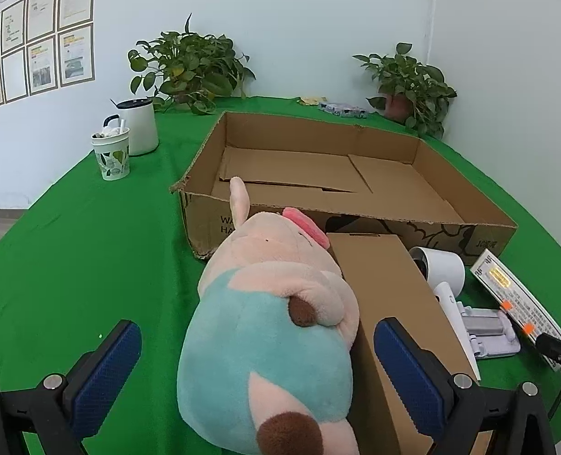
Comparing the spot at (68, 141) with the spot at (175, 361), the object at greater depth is the spot at (68, 141).
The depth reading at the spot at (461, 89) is 89.1 centimeters.
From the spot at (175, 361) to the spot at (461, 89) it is 128.9 centimeters.
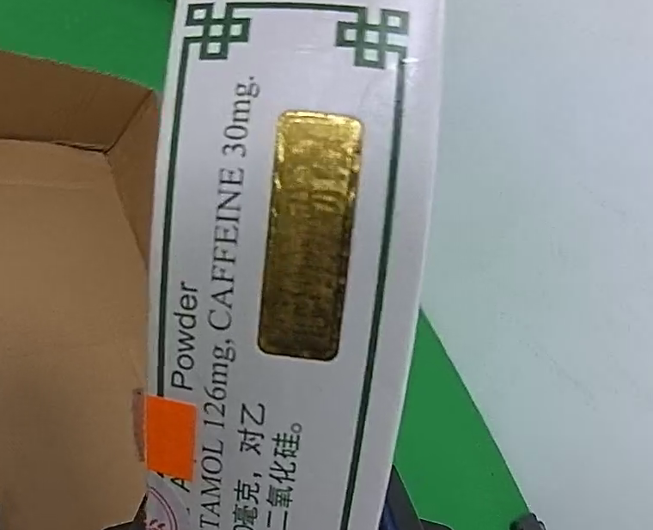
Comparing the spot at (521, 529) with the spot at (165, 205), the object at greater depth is the spot at (521, 529).
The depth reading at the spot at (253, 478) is 7.1 centimeters.
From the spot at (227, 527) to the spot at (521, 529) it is 64.9 centimeters.
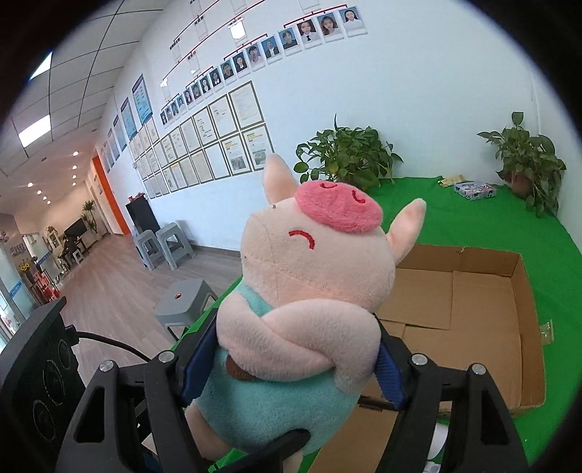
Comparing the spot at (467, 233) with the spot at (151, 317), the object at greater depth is the spot at (151, 317).
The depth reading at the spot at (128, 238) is 410.9 centimeters.
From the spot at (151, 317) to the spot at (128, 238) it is 356.3 centimeters.
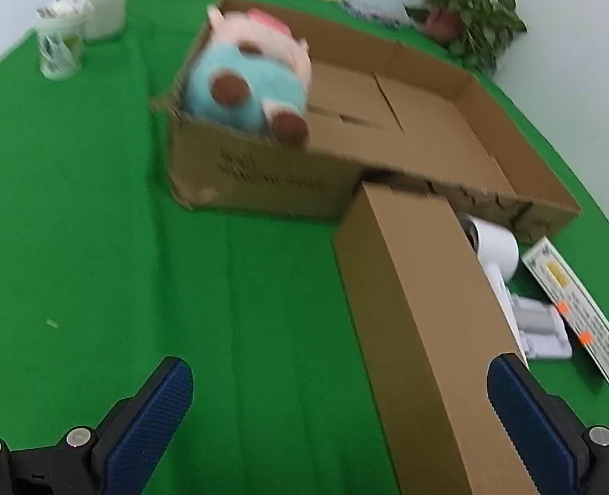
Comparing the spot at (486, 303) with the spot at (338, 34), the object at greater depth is the spot at (338, 34).
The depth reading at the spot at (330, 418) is 20.9 centimeters.
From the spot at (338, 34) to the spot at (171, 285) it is 44.5 centimeters.
